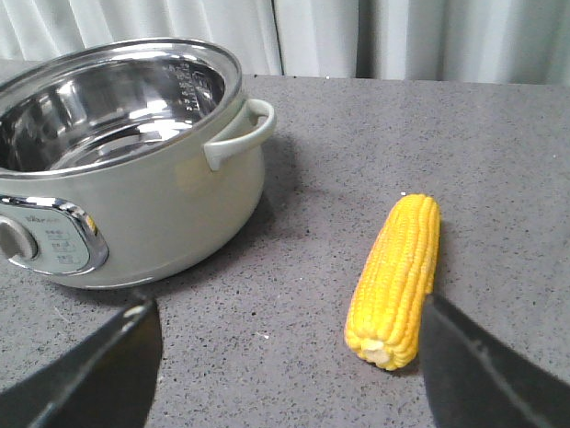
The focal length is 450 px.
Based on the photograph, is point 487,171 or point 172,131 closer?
point 487,171

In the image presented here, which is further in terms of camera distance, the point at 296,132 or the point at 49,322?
the point at 296,132

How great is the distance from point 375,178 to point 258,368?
237mm

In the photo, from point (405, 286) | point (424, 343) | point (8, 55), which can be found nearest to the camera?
point (424, 343)

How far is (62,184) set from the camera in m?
0.303

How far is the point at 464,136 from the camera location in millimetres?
505

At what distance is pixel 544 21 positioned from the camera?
568 millimetres

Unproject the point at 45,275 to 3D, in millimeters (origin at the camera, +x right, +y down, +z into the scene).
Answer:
(-189, 48, 363)

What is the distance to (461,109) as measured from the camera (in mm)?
547

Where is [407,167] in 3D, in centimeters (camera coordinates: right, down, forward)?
(13.1, -5.0, 47.8)

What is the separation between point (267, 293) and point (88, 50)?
31.9 cm

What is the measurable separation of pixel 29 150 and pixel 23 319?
0.514 feet

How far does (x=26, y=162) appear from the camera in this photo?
16.68 inches

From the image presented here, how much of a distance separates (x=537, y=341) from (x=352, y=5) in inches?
19.27

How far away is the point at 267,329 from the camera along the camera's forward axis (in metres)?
0.347

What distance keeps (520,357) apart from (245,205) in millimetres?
332

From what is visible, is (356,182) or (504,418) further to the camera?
(356,182)

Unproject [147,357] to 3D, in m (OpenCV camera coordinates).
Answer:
(-0.029, 0.030, 0.095)

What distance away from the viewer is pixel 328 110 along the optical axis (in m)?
0.585

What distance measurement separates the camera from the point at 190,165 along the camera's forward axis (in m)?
0.330

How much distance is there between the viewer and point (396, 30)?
614 mm

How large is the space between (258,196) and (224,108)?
103mm

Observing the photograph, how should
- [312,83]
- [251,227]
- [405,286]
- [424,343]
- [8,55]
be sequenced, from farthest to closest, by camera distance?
[8,55]
[312,83]
[251,227]
[405,286]
[424,343]
